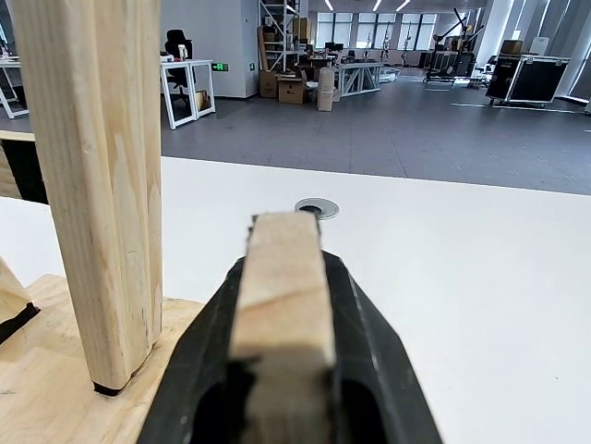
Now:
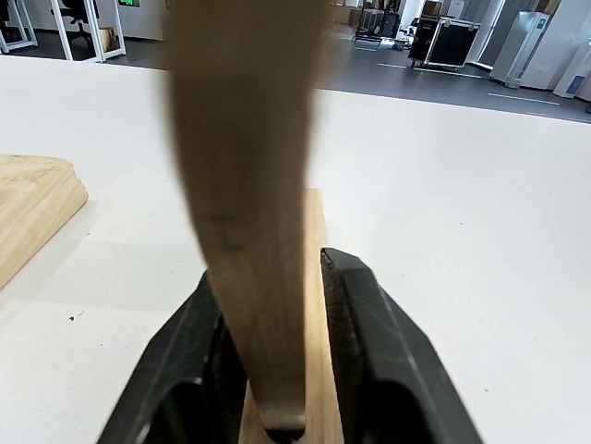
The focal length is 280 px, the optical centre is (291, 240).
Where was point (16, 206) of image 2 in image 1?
hidden
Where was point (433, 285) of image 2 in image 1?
out of view
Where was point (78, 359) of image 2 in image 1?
out of view
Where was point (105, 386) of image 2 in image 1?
out of view
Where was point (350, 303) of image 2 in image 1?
on the gripper
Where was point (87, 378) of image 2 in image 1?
out of view
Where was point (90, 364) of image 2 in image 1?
out of view
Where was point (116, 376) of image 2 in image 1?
out of view
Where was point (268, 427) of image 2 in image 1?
out of view
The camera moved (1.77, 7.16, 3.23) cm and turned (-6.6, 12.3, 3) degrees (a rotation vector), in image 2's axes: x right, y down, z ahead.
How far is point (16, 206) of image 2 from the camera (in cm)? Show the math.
Match in image 1: hidden, so can't triangulate
Depth: about 11.7 cm
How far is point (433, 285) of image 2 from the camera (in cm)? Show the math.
Match in image 1: out of view, so can't triangulate
Depth: about 14.0 cm
